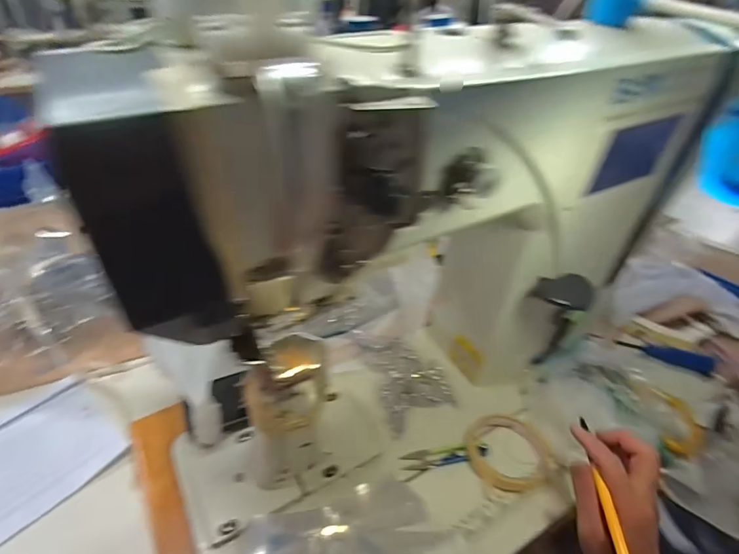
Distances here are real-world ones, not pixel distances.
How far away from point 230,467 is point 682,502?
20.02 inches

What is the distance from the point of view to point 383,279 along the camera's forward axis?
644 mm

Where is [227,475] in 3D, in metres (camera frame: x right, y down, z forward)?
(-0.153, 0.214, 0.455)

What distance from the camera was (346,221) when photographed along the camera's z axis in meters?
0.252

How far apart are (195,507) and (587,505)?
0.377 metres

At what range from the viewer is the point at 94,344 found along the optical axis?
625 mm

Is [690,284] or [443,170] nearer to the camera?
[443,170]

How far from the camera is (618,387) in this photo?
1.648ft

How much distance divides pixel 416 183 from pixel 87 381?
0.572 metres

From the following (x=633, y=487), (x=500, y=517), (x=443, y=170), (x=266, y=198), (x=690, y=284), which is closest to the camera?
(x=266, y=198)

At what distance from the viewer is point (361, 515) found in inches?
17.20

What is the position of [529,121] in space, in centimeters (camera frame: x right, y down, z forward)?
(11.0, -10.7, 29.0)

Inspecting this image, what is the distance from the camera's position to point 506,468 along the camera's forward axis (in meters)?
0.487

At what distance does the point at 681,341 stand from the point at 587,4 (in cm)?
50.7

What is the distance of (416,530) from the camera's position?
1.391ft

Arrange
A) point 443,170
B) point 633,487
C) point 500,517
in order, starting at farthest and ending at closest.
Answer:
point 500,517
point 633,487
point 443,170

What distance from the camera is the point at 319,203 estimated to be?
22.9 centimetres

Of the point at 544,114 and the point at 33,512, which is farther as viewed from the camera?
the point at 33,512

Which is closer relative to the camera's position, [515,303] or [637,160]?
[637,160]

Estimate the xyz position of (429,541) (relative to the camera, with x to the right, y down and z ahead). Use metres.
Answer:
(0.059, 0.259, 0.413)

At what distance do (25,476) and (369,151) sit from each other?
1.779 ft

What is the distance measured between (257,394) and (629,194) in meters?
0.416

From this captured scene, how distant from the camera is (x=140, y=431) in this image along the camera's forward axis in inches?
19.28
